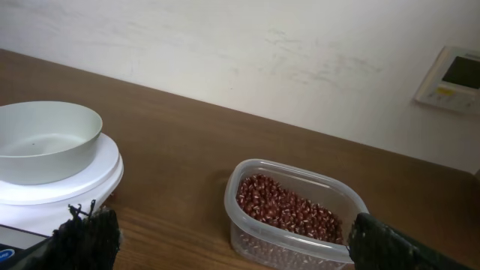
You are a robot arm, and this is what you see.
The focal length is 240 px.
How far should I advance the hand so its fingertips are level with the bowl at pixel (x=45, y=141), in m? ~0.201 m
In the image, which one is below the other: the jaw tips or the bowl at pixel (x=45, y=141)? the jaw tips
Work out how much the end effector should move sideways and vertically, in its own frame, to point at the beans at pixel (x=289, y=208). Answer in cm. right by 5.8 cm, down by 12.2 cm
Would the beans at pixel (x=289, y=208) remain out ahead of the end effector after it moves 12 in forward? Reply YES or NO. NO
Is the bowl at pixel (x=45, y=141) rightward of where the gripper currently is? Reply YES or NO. NO
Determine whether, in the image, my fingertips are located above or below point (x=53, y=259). above
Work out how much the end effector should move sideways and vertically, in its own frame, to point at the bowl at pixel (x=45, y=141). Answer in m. left by 0.246 m, down by 0.064 m
